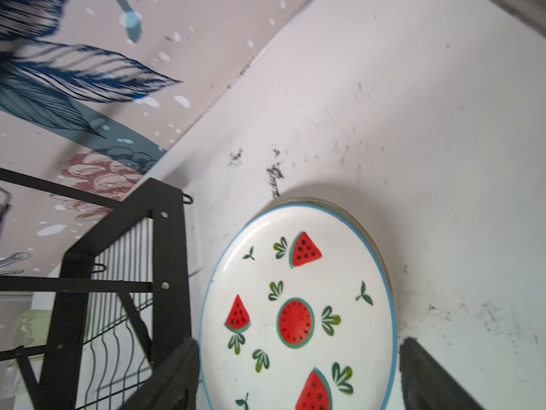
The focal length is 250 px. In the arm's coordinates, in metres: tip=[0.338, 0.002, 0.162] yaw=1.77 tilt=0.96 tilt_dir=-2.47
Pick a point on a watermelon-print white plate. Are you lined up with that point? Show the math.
Watermelon-print white plate: pixel (298, 337)
Going straight down, the gripper lands at: (383, 327)
Offset right in the picture ~ -0.080 m
Offset up in the picture ~ -0.010 m
Picture right, in the arm's axes = (cos(yaw), sin(yaw)) = (cos(1.77), sin(1.77)) = (-0.198, 0.980)
Picture up, in the arm's axes = (-sin(yaw), cos(yaw)) = (-0.980, -0.198)
Move = offset right * picture right + offset up * picture up = -0.080 * (-0.198, 0.980) + (-0.010) * (-0.980, -0.198) = (0.026, -0.076) m
Target = tip + move = (0.338, 0.002) + (0.026, -0.076) = (0.364, -0.074) m
Distance to move = sqrt(0.026**2 + (-0.076)**2) = 0.080 m
Lined up (within 0.02 m)? 0.080 >= 0.02, so no
